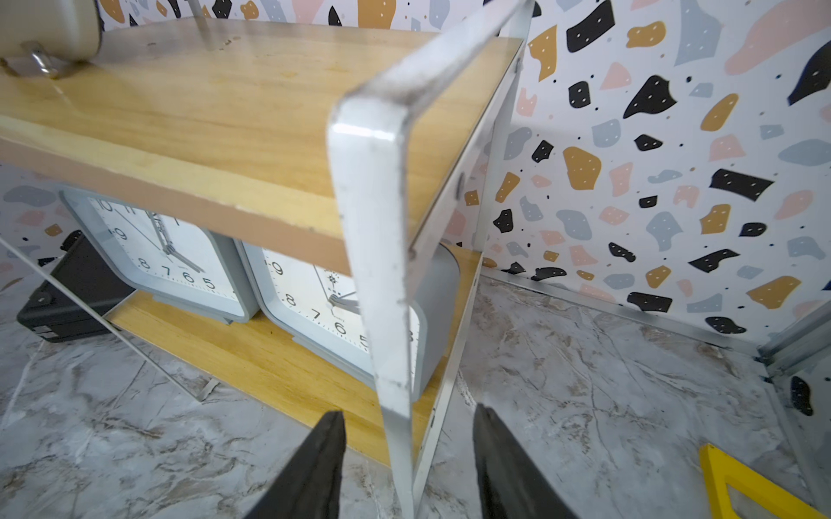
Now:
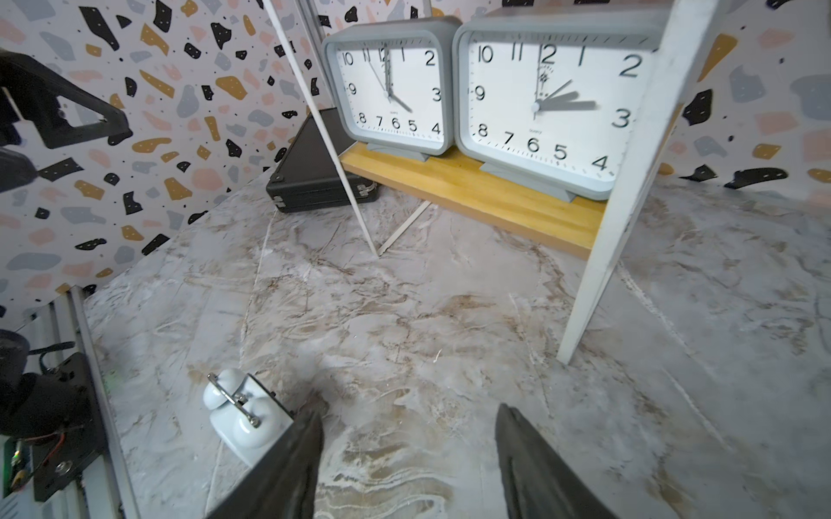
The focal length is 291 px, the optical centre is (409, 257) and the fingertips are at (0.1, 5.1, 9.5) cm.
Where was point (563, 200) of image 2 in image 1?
[374, 391]
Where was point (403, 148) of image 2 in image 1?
[200, 308]
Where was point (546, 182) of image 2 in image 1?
[357, 371]
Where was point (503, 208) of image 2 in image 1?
[310, 406]
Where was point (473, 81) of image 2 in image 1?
[268, 256]
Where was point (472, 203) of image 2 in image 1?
[276, 399]
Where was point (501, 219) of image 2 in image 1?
[305, 426]
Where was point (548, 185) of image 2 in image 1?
[359, 373]
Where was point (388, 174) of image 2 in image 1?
[177, 347]
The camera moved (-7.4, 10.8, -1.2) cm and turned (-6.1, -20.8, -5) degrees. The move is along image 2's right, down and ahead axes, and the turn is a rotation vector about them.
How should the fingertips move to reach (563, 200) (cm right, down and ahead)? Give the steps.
Match in image 1: (374, 391)
Lens distortion: small, but non-square pixels can throw off triangulation
Estimated depth ≈ 22.4 cm
Right of the camera ≈ 11.9 cm
Down from the camera ≈ -4.1 cm
Offset = (right, down, depth) - fingertips = (11.9, -4.1, 22.4) - (0.1, 5.1, 9.5) = (11.8, -9.2, 12.9) cm
Between the fingers? no
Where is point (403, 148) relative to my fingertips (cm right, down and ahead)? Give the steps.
Match in image 1: (200, 308)
Lens distortion: small, but non-square pixels can throw off triangulation
Estimated depth ≈ 31.1 cm
Right of the camera ≈ -0.7 cm
Down from the camera ≈ -10.9 cm
Offset = (right, down, depth) - fingertips = (-0.7, -10.9, 31.1) - (0.1, 5.1, 9.5) = (-0.8, -16.0, 21.6) cm
Between the fingers? no
